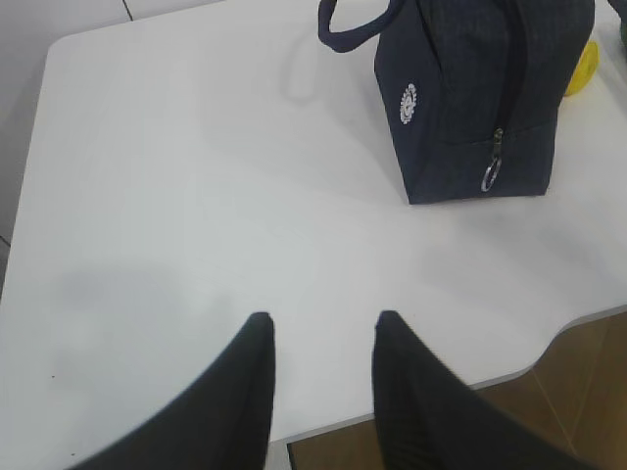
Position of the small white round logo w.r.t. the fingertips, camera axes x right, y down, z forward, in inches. (3.2, -5.6, 12.0)
